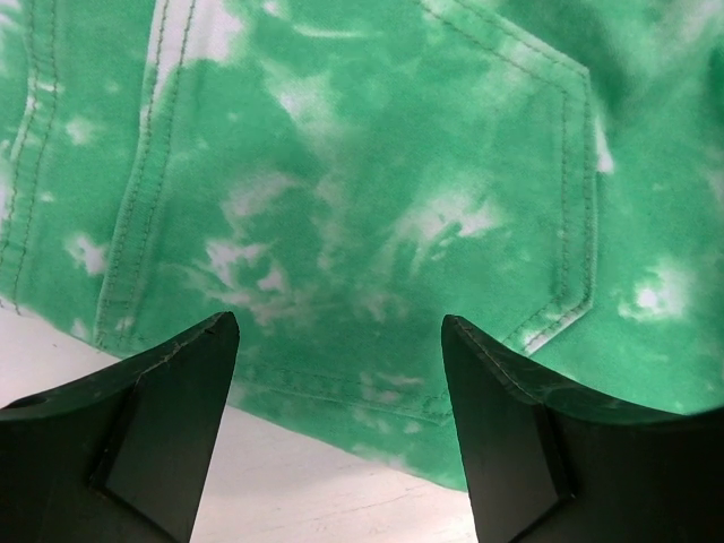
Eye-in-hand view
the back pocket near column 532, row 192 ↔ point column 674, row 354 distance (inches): 3
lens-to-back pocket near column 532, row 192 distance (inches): 6
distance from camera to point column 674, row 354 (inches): 7
